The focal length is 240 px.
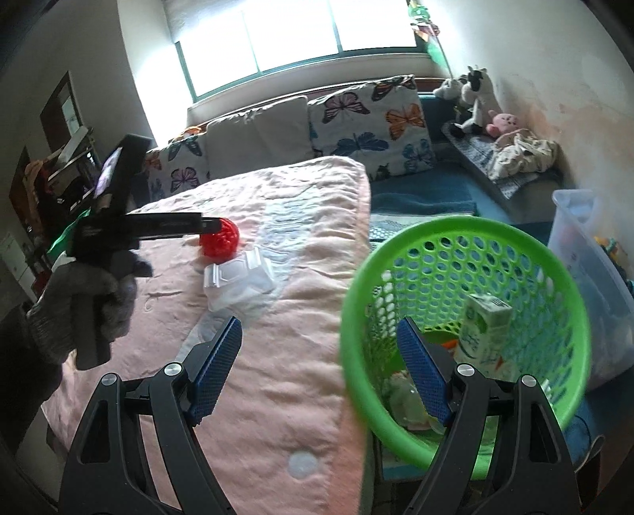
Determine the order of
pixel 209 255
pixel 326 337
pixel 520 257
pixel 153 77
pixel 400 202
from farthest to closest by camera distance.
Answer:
pixel 153 77, pixel 400 202, pixel 209 255, pixel 520 257, pixel 326 337

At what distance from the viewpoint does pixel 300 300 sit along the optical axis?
0.241m

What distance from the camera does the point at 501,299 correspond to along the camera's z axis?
0.884ft

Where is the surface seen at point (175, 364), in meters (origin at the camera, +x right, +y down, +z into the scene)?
(-0.052, 0.040, 0.071)

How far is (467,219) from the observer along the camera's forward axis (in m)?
0.251

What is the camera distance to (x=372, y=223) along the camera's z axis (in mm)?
820

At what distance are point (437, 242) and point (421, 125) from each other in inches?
39.18

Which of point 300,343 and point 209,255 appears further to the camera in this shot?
point 209,255

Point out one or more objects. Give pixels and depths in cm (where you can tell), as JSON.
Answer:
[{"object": "green basket", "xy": [436, 238], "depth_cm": 26.4}, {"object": "clear storage bin", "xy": [587, 254]}, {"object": "clear container", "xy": [238, 281]}, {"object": "red net", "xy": [220, 240]}, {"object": "milk carton", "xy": [482, 337], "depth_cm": 24.1}]

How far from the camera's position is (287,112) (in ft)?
3.318

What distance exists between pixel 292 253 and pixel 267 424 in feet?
0.655

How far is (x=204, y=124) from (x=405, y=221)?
1.499 m

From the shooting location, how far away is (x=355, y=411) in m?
0.150

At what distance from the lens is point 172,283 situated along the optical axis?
310 mm

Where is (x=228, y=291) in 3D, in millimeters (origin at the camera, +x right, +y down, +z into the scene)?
(-100, 40, 254)

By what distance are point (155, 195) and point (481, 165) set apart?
5.773 ft

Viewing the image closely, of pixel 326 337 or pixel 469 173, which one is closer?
pixel 326 337

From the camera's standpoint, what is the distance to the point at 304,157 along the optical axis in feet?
3.626
